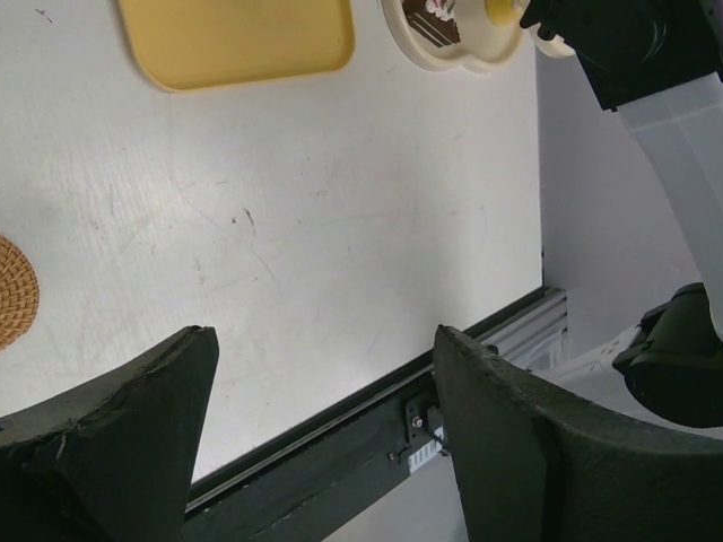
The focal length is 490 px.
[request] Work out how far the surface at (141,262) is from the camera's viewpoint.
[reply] Approx. 15.6 inches
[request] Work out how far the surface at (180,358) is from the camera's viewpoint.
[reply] Approx. 4.4 inches
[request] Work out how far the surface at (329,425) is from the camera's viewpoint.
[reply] Approx. 22.2 inches
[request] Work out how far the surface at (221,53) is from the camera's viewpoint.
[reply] Approx. 16.2 inches
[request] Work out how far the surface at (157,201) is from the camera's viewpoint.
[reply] Approx. 15.6 inches
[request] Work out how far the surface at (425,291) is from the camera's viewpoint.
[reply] Approx. 24.7 inches
